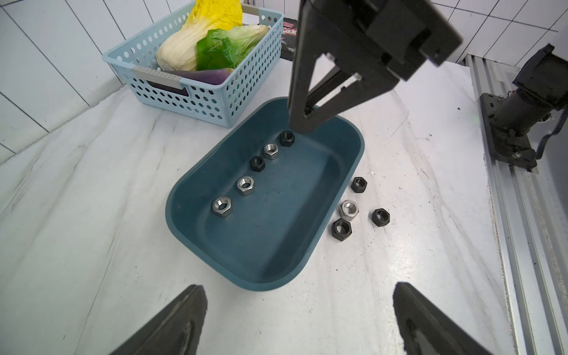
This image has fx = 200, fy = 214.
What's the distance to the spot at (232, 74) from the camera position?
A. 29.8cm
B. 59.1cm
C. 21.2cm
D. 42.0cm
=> A
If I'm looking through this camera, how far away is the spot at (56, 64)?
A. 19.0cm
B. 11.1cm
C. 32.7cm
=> C
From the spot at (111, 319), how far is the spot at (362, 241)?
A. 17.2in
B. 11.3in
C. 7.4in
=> B
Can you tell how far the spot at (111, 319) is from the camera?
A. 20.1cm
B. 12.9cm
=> A
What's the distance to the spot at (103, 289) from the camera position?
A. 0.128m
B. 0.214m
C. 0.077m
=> B
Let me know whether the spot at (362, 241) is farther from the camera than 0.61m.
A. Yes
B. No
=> B
